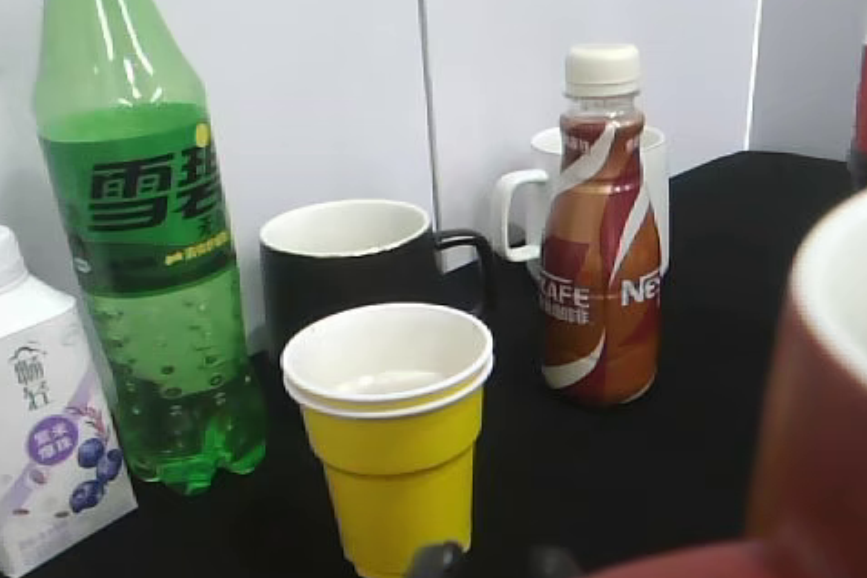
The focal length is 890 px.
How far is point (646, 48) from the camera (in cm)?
68.6
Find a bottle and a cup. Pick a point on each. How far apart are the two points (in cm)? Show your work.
Bottle: pixel (119, 97), depth ~ 31.6 cm
Cup: pixel (386, 378), depth ~ 34.7 cm
Offset across the image ~ 13.4 cm
Depth offset = 34.7 - 31.6 = 3.1 cm
Straight-line distance = sqrt(offset across the image**2 + depth offset**2) = sqrt(13.4**2 + 3.1**2) = 13.8 cm
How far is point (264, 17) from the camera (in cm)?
45.6
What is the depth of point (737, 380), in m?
0.445
